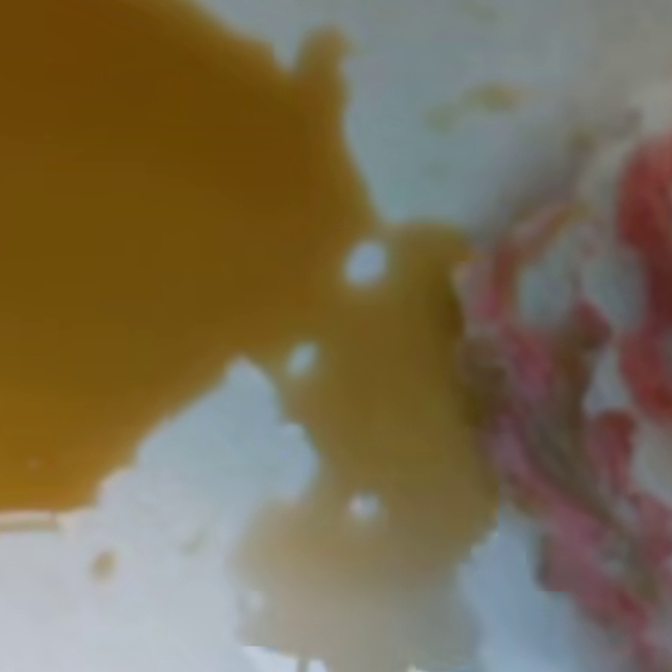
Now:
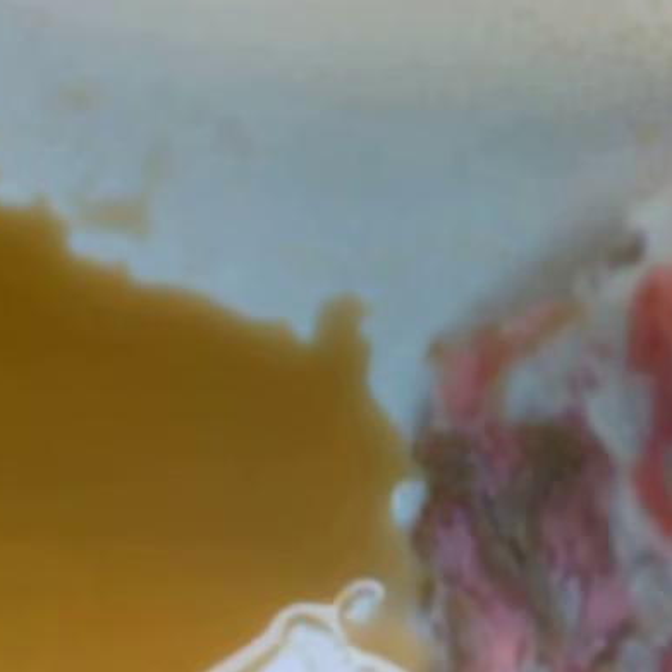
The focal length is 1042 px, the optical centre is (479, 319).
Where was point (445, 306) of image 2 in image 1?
[424, 209]
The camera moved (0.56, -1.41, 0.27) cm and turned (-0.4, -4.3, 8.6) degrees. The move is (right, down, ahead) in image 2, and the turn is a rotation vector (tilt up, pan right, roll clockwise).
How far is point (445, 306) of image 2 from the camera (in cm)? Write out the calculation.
Match in image 1: (424, 209)
Lens distortion: small
Corrected for the turn = (424, 209) rotated by (0.4, 4.3, -8.6) degrees = (486, 205)
Shift in y = 205 − 306 = -101 px
Pixels from centre = 205 − 319 = -114 px
Depth = (focal length × move down − pixels from centre × move ahead) / shift = (1042 × (-1.41) − (-114) × 0.27) / (-101) = (-1469.22 − (-30.78)) / (-101) = -1438.44 / (-101) = 14.2 cm
